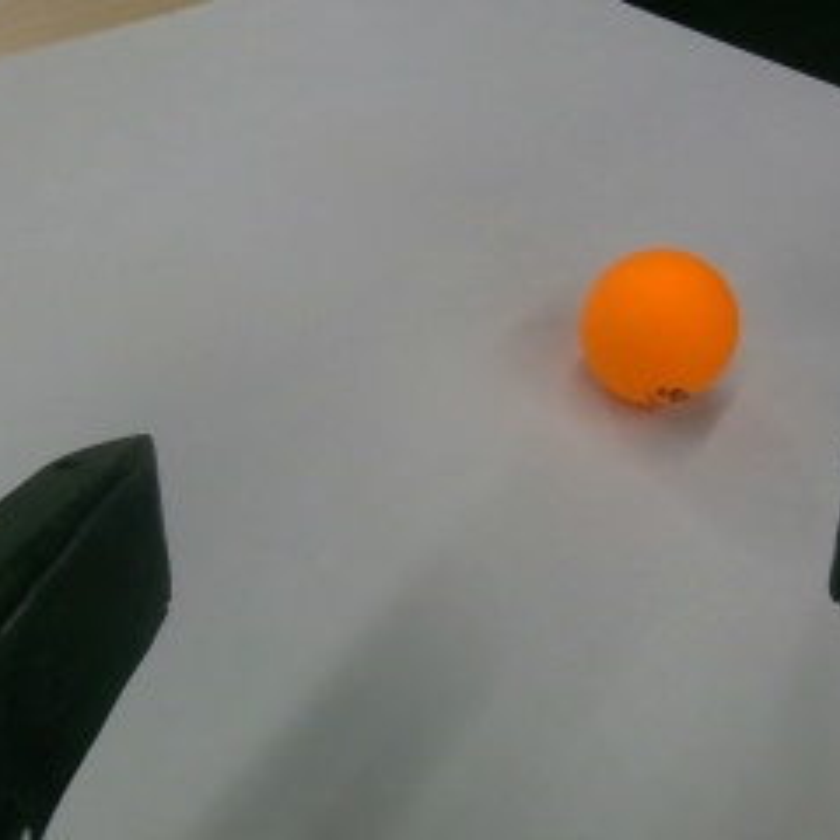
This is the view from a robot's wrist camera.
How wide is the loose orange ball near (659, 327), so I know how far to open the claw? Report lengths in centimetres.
3.9
